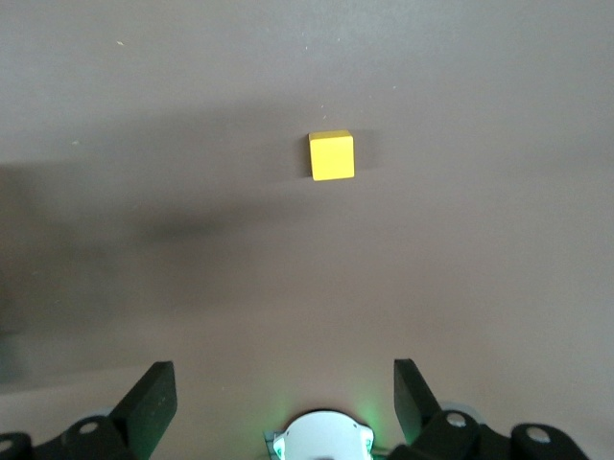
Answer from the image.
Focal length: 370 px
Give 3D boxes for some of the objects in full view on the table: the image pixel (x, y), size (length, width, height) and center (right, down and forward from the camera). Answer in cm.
1. yellow cube: [332, 157], [5.3, 5.0, 4.9], [3.0, -9.6, 46.1] cm

